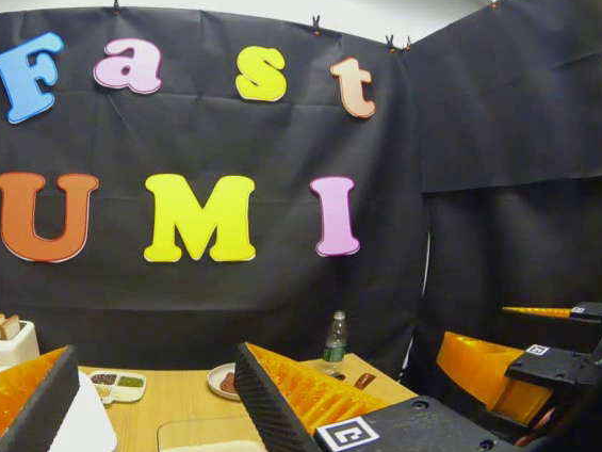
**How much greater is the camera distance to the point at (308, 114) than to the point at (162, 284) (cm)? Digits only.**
17.8

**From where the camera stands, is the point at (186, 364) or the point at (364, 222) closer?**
point at (186, 364)

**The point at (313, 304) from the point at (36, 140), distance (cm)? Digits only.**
104.1

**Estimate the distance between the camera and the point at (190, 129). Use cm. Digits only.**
93.1

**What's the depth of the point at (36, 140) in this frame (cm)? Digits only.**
71.0

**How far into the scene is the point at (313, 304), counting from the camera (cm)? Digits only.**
110.9

